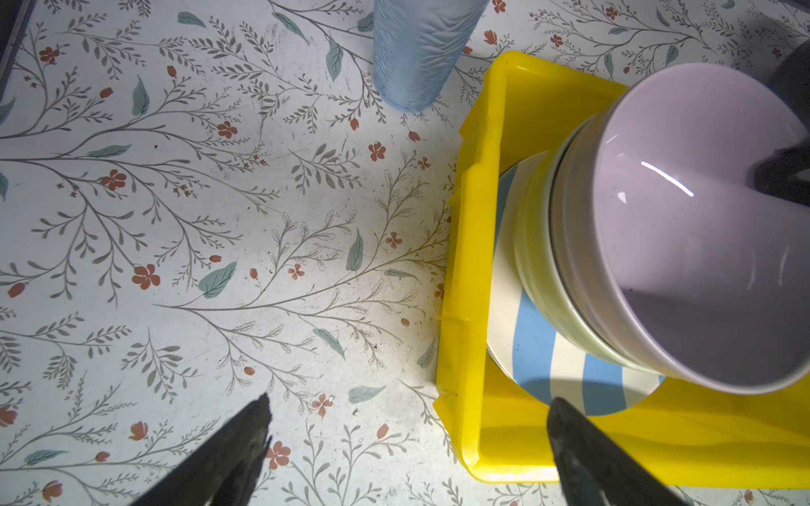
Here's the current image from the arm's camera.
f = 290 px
L/R offset to the pale green bowl near (532, 263) from the tips, in inches?
Answer:
3.0 inches right
In the picture from the camera on the wrist, what's the up/down difference between the pale green bowl near (532, 263) and the gripper's direction line, in inches?
Answer:
0.3 inches up
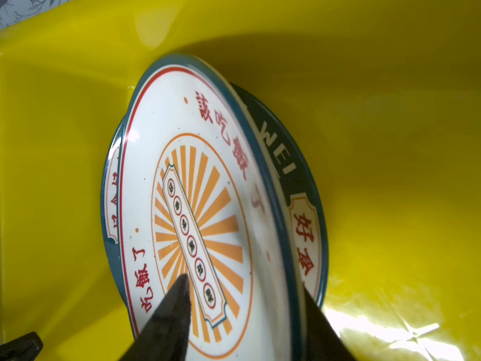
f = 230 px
L/R offset to the orange sunburst plate near (199, 211) from the tips, in inches?
Answer:
0.8 inches left
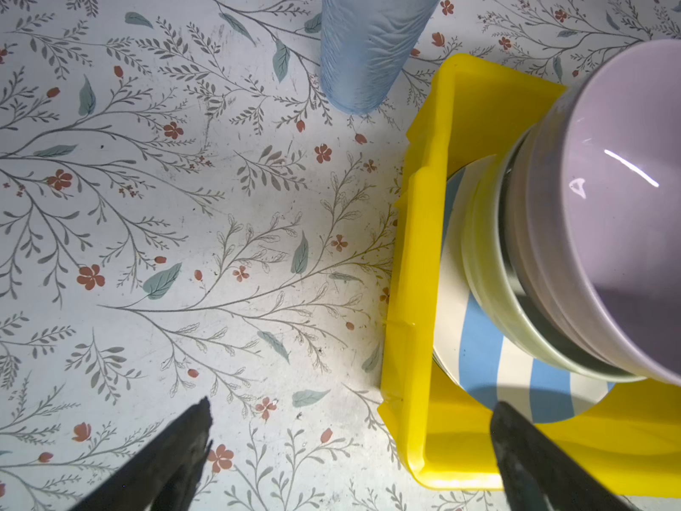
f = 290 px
L/R offset to the pale green bowl near (487, 248) from the tips, in inches?
Answer:
3.1 inches right
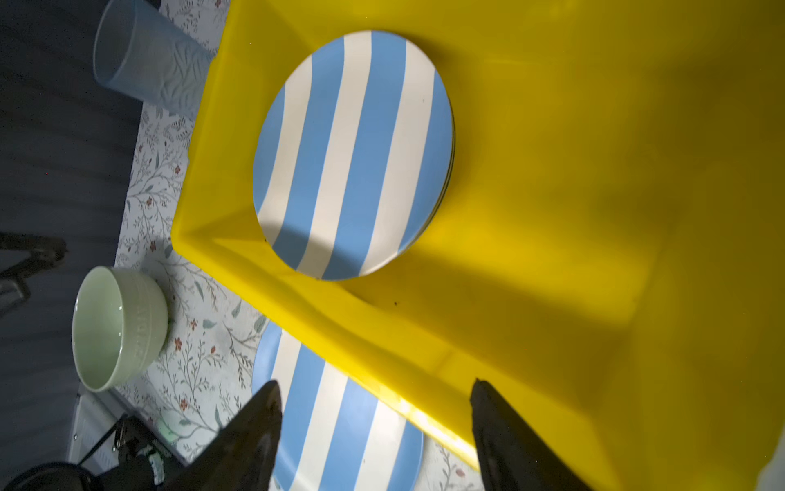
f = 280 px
L/R offset to the inner striped plate near (353, 152) from the tips, in inches?
Answer:
0.8 inches left
